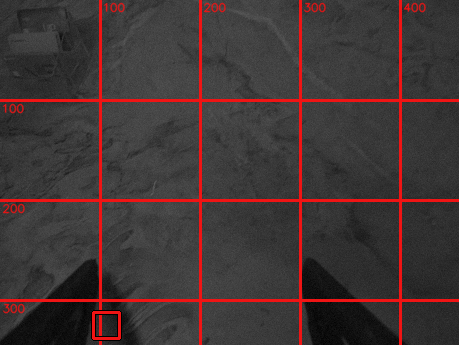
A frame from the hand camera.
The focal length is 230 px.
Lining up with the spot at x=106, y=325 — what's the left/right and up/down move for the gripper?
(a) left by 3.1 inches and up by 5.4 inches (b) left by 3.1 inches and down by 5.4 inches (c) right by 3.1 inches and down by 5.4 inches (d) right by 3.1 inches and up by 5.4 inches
b
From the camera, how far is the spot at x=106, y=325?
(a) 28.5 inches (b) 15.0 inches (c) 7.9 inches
c
